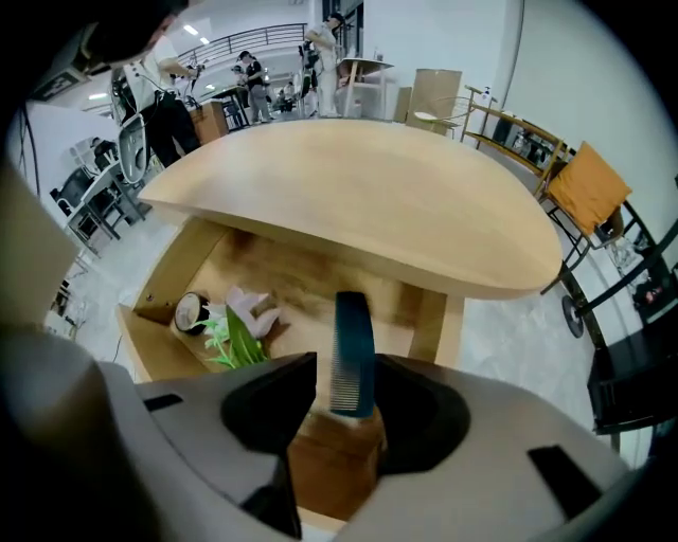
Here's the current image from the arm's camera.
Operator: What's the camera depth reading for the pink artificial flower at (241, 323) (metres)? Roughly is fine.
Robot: About 0.13 metres
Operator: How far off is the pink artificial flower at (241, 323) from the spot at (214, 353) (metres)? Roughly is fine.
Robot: About 0.09 metres
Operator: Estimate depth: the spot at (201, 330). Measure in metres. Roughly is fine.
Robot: About 0.17 metres
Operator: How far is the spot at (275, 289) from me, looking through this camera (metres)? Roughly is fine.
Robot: About 0.20 metres
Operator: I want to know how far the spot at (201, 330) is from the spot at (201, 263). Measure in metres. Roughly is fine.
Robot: About 0.12 metres
